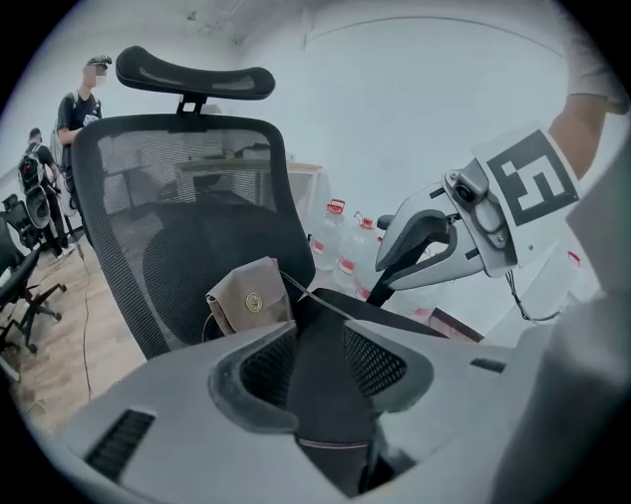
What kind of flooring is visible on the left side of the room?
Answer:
Light wood-look flooring
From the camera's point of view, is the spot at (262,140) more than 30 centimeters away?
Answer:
Yes
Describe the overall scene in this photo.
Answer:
A small brown bag with a round metal emblem rests on a black mesh office chair in a white-walled room. A hand-held gripper with a black-and-white square marker is on the right, near large clear bottles with red caps. Two people in dark shirts and more chairs are in the background on the left.
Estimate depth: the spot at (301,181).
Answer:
114.0 centimeters
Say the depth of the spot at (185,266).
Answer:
21.4 centimeters
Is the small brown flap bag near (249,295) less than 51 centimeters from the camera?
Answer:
Yes
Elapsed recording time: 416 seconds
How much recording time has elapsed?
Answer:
416 seconds
